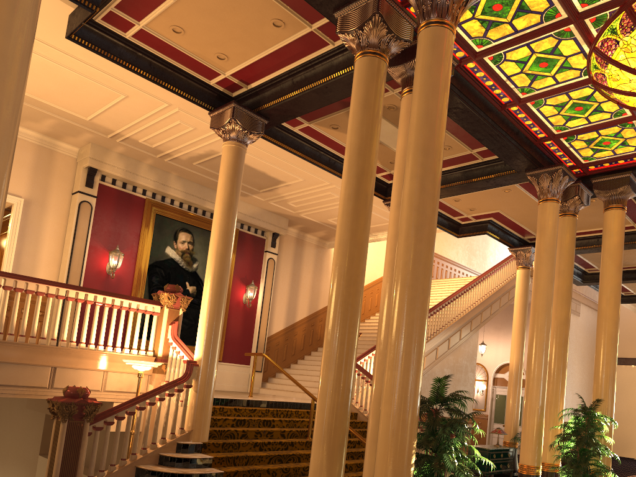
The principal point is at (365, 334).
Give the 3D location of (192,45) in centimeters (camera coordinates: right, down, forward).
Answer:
(-229, -384, 717)

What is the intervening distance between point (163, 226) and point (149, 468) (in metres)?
7.19

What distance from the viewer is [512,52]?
667 centimetres

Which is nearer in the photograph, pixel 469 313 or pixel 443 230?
pixel 443 230

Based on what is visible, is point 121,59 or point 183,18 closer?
point 183,18

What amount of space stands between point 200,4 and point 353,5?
6.60 feet

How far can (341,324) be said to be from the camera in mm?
5328

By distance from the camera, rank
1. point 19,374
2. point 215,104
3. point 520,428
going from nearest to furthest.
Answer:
point 19,374, point 215,104, point 520,428

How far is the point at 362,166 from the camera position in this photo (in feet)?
18.0

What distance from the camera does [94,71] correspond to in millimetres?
8241

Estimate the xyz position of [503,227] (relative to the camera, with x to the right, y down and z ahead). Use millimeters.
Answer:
(3507, -2672, 13395)

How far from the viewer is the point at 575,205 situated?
32.0 feet

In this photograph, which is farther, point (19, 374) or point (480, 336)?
point (480, 336)

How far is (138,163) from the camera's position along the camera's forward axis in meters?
11.6

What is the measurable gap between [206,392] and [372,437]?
3030 mm

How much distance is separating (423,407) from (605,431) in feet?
16.7

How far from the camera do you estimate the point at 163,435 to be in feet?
24.3

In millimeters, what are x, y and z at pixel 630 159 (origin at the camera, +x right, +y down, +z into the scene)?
(4547, -2985, 9191)

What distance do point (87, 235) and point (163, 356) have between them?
14.0 ft

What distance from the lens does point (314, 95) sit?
7555mm

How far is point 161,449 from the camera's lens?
7.35 meters

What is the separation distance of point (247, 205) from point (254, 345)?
3644 millimetres

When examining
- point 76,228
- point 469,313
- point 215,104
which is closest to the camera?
point 215,104
